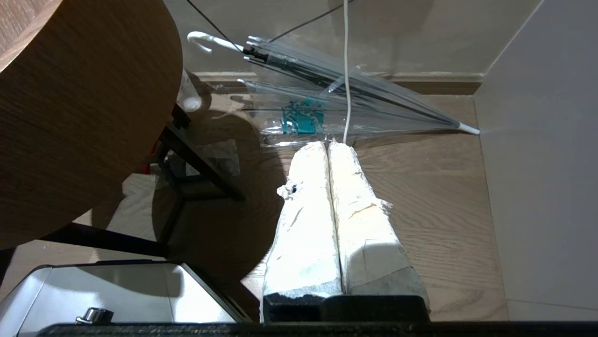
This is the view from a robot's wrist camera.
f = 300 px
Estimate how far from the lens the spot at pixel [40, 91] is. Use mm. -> around 214 millimeters
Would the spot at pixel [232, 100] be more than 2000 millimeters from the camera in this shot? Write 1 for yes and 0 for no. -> 0
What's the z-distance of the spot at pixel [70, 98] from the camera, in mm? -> around 236 millimeters
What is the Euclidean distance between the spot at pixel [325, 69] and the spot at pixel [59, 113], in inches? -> around 21.0 inches
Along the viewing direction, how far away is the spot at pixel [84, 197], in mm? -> around 306 millimeters
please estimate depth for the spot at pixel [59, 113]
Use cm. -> around 23.4 centimeters
